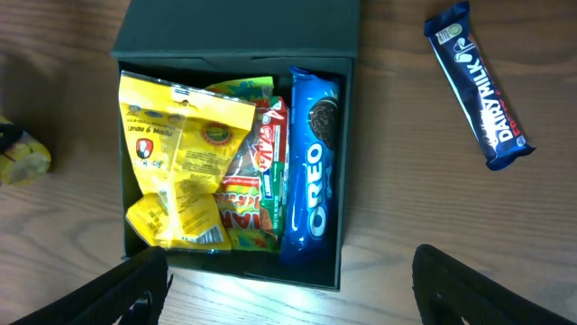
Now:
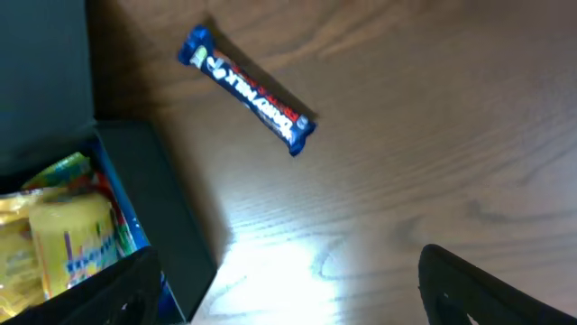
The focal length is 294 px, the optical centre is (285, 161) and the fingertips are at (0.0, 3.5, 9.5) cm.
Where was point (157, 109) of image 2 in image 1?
[363, 68]
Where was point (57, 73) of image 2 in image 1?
out of view
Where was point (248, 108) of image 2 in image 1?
[458, 104]
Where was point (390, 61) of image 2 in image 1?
out of view
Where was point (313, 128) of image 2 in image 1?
[529, 152]
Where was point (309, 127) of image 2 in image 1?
[525, 149]
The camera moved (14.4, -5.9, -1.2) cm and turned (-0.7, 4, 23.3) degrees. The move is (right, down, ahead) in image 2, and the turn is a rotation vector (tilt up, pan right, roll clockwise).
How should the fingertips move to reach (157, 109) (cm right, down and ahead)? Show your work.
Same point in image 1: (363, 68)
Lens distortion: small
Without the rotation = (363, 68) rotated by (0.7, -4, -23.3) degrees = (299, 46)
Shift in x = 299 - 157 = 142 px
Pixels from centre = 299 - 285 = 14 px
Depth = (focal length × move right - pixels from centre × move ahead) / shift = (294 × 14.4 - 14 × (-1.2)) / 142 = (4233.6 - (-16.8)) / 142 = 4250.4 / 142 = 29.9 cm
Right of the camera ≈ -13.2 cm
Down from the camera ≈ -5.3 cm
From the fingertips = (right, down, depth) - fingertips = (-13.2, -5.3, 29.9) - (0.0, 3.5, 9.5) = (-13.2, -8.8, 20.4) cm
Between the fingers? no
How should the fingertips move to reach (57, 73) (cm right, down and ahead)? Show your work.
Same point in image 1: out of view, so can't triangulate
Depth by eye ≈ 23.6 cm
Right of the camera ≈ -18.6 cm
Down from the camera ≈ -7.1 cm
From the fingertips = (right, down, depth) - fingertips = (-18.6, -7.1, 23.6) - (0.0, 3.5, 9.5) = (-18.6, -10.6, 14.1) cm
Between the fingers? no
